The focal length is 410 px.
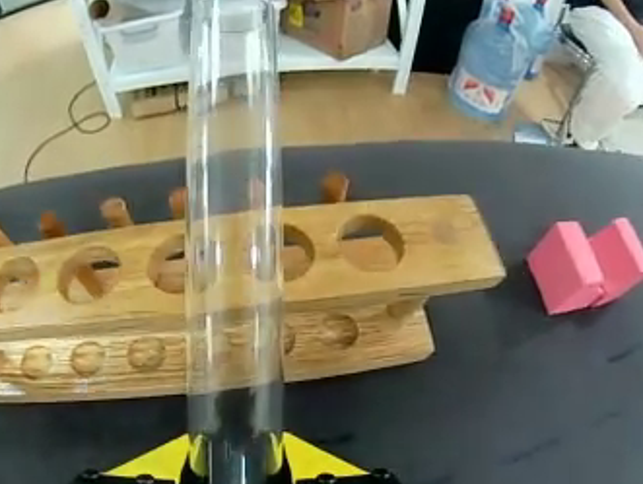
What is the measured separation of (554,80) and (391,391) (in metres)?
2.43

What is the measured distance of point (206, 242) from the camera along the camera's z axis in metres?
0.09

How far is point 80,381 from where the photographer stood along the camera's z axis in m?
0.16

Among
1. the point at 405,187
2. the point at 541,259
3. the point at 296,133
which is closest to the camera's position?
the point at 541,259

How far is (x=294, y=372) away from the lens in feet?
0.59

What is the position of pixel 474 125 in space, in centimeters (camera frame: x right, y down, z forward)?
(64.2, -48.5, 157.1)

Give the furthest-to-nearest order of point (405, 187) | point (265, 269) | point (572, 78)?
point (572, 78)
point (405, 187)
point (265, 269)

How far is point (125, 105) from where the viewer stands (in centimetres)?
142.4

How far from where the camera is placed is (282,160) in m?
0.27

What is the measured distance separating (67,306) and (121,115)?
155.9cm

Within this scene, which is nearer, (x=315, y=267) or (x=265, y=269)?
(x=265, y=269)

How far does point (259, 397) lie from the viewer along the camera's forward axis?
0.09 meters

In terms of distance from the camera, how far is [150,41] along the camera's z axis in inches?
47.60

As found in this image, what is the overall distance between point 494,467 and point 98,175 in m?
0.29

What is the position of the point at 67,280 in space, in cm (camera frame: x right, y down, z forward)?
(-8.2, 1.1, 11.5)

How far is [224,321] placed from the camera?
90 millimetres

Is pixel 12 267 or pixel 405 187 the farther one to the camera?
pixel 405 187

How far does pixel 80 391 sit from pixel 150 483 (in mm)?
119

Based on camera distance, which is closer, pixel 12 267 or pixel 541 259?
pixel 12 267

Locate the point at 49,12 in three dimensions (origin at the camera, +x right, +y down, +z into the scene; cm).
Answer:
(-176.2, -169.0, 206.7)

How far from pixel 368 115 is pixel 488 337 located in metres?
1.41

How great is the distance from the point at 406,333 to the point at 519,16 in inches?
75.28

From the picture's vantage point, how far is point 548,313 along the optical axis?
22.5 cm
